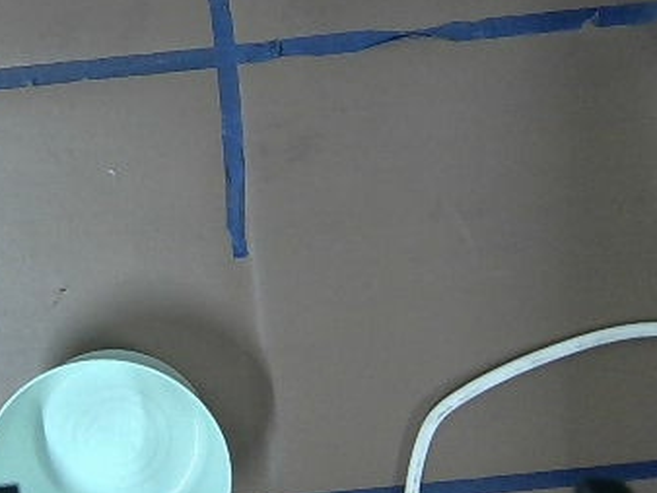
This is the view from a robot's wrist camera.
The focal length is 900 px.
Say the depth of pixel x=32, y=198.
roughly 43.4 centimeters
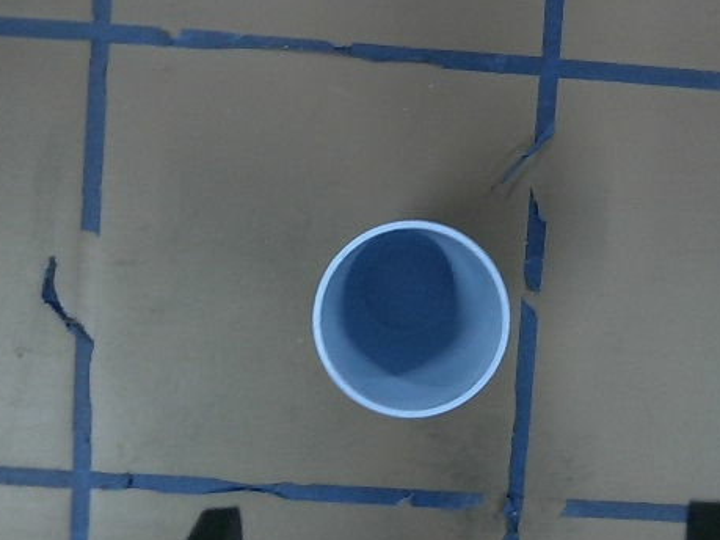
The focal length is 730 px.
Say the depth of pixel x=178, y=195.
roughly 39.1 centimeters
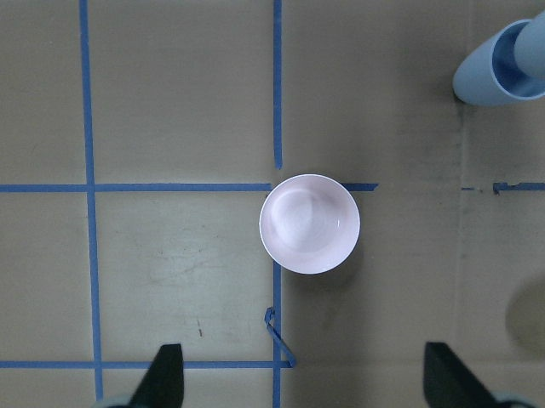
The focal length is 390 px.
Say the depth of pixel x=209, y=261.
roughly 51.8 centimeters
